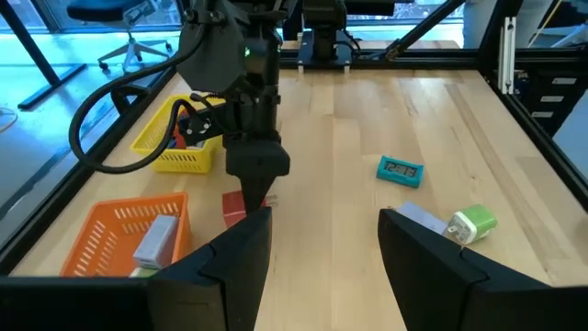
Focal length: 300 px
- How big is the sideways gap from the hand to the orange bin at <119, 220>, and which way? Report lengths in centimeters. Just the number. Positive means right.
= -23.1
- How far forward along the gripper's pointing direction does the orange bin at <119, 220> sit relative to the gripper's fingertips? Report lengths in centimeters. Just the number.
= 22.6
- Hey, is the clock within 20 cm of your fingertips right now?
= no
- Where does the yellow bin at <178, 160> sit laterally compared with the fingertips? Report lengths in centimeters. Just the number. Use signs: + is right.
= -18.5
- up or down in the picture so the gripper points at the orange bin at <119, 220>
= down
- how far in front of the tool tip is the yellow bin at <178, 160>, along the approach
Report lengths in centimeters. Just the number.
= 31.8
